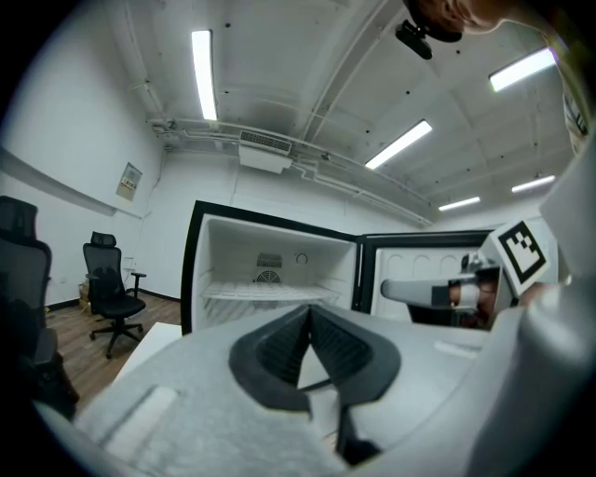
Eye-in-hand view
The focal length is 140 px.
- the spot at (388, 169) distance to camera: 9.9 ft
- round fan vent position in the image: (266, 275)
